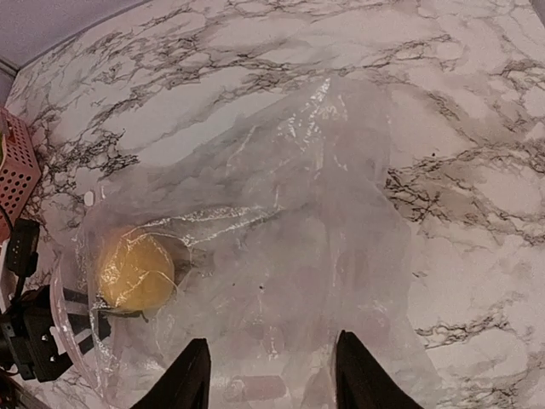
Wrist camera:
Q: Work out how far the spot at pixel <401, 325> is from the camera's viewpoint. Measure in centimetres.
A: 22.1 centimetres
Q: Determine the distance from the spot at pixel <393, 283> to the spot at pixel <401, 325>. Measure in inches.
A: 1.5 inches
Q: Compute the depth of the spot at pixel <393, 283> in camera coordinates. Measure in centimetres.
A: 23.1 centimetres
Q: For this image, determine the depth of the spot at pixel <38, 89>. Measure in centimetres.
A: 46.4 centimetres
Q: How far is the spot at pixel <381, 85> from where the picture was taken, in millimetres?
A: 271 millimetres
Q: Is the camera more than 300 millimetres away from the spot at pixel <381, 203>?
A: No
